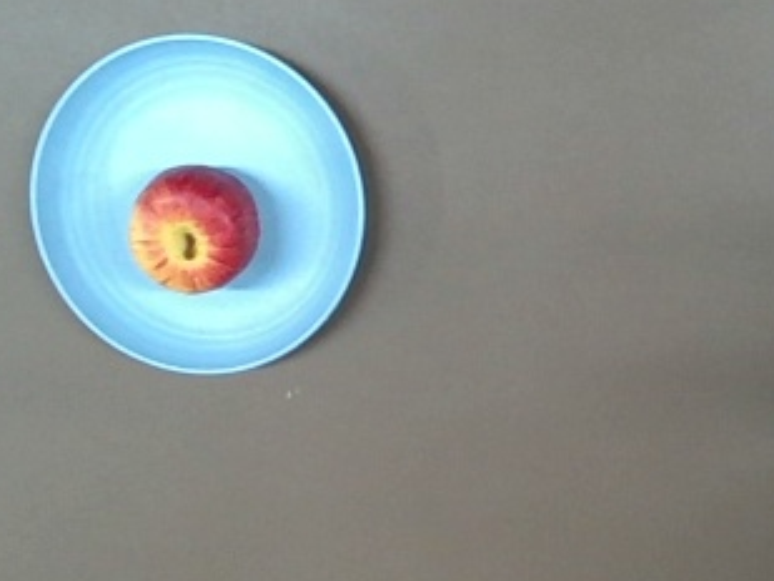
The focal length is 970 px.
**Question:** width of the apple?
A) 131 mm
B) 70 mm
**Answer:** B

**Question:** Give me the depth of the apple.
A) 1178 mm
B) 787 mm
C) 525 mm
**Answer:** C

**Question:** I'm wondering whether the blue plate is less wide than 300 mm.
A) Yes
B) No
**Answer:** A

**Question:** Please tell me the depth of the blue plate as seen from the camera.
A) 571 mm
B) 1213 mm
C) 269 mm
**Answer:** A

